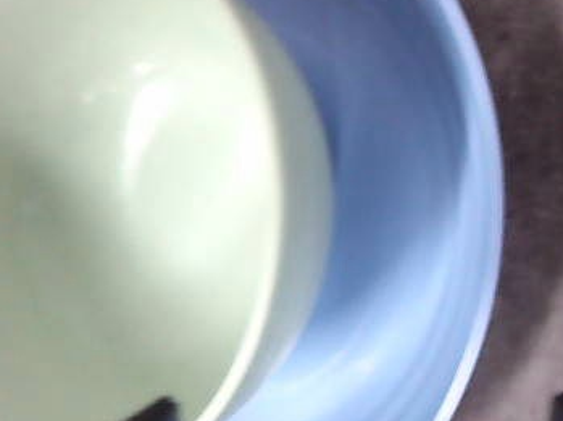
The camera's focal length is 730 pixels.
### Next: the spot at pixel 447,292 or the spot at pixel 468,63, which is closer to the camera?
Pretty sure it's the spot at pixel 468,63.

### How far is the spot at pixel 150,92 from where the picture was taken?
24.3 centimeters from the camera.

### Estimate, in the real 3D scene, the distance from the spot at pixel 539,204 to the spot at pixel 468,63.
That's roughly 4.3 centimeters.

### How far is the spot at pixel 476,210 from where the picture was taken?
Around 17.3 centimeters.

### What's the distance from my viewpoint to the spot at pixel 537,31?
Its depth is about 17.8 centimeters.

